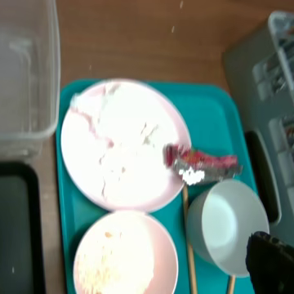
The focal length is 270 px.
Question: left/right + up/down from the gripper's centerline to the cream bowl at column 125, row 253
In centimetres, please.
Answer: Right by 0 cm, down by 18 cm

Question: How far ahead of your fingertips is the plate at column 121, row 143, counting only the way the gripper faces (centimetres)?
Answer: 26 cm

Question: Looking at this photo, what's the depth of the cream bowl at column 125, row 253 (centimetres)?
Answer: 32 cm

